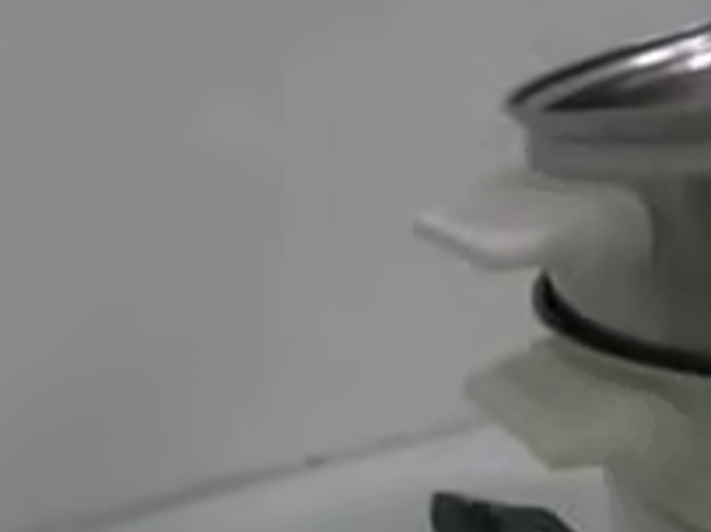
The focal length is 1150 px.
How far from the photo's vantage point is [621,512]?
404 millimetres

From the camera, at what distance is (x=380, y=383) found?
2.344 feet

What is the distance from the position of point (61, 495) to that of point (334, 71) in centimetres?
30.2

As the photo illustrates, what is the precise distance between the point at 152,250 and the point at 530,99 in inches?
11.88

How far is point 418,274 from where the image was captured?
2.320 ft

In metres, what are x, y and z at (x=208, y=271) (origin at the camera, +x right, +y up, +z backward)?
(-0.089, -0.003, -0.680)

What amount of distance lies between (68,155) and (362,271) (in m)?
0.188

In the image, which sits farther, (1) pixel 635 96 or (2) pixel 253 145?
(2) pixel 253 145

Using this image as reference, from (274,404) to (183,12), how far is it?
0.240 meters

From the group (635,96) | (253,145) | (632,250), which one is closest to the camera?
(632,250)

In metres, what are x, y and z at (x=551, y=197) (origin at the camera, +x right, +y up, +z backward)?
(0.055, 0.020, -0.351)

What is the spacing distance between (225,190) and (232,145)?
0.088 ft

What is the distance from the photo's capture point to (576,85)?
0.467m

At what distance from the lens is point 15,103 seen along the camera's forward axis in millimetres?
637

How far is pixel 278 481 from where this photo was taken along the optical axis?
70.1cm

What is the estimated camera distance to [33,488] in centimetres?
68.2

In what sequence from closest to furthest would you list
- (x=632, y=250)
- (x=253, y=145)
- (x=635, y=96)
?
(x=632, y=250)
(x=635, y=96)
(x=253, y=145)

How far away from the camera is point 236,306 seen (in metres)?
0.687

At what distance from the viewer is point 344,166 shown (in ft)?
2.249

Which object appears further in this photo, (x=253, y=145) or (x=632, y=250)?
(x=253, y=145)

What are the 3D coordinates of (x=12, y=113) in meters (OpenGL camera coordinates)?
(-0.197, 0.088, -0.638)

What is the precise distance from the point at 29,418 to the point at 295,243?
0.627ft
